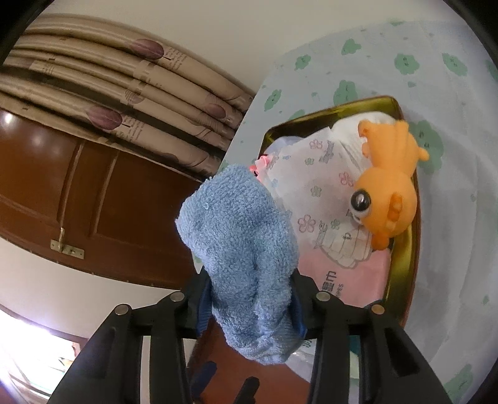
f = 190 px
to get centred horizontally in the frame, the orange toy needs to go left.
direction to move the blue sock to reach the orange toy, left or right: right
The translation of the wipes pack seen at (x=323, y=193) that puts it where the blue sock seen at (x=243, y=236) is, in camera coordinates, is 6 cm to the left, 3 cm down and 4 cm back.
toward the orange toy, the camera-relative depth direction for the wipes pack: closer
